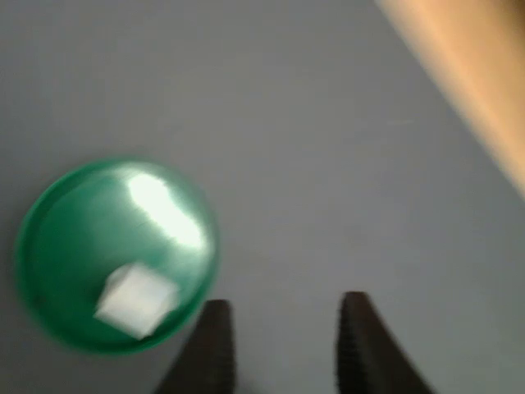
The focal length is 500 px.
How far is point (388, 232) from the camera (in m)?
0.264
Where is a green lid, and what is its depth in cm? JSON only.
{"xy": [113, 213], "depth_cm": 22.7}
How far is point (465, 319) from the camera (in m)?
0.278
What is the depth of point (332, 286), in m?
0.258
